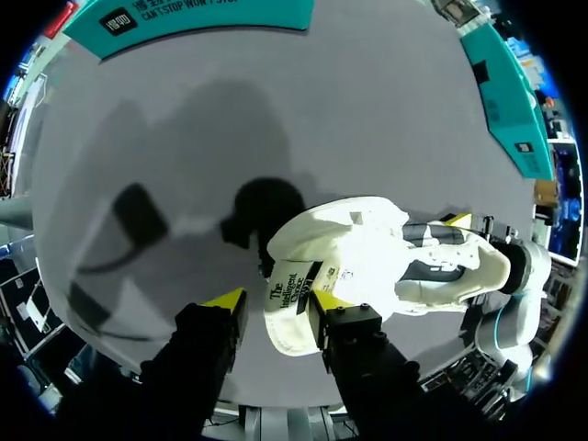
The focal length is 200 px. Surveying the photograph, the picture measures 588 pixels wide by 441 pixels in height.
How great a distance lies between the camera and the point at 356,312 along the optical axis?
0.258 feet

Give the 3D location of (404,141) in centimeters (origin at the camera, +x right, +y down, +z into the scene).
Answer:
(14.3, -9.6, 19.1)

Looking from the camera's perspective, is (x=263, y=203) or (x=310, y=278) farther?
(x=263, y=203)

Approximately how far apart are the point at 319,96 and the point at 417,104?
144mm

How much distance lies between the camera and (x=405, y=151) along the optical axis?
19.3 cm

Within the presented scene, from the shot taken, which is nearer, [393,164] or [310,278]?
[310,278]

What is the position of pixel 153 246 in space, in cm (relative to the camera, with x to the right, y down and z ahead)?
(-15.5, 3.1, 18.7)

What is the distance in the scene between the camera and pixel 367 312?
77mm

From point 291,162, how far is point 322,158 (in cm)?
3.2

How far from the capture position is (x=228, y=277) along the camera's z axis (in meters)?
0.20

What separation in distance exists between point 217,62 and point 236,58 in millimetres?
23

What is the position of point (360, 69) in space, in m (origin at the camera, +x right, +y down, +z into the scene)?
(0.090, -0.185, 0.173)

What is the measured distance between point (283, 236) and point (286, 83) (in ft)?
0.53

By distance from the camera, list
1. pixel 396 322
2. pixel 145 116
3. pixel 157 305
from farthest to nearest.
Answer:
1. pixel 396 322
2. pixel 157 305
3. pixel 145 116

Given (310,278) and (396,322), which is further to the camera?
(396,322)

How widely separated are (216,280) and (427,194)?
280 mm

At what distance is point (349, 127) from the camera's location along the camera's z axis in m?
0.18

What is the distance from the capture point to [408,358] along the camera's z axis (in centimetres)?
25.2

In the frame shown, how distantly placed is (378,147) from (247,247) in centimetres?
17.9

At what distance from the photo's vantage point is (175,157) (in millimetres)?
175

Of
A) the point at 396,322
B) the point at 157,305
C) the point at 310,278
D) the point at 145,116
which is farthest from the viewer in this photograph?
the point at 396,322

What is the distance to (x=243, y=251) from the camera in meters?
0.20

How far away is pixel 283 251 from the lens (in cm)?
13.7
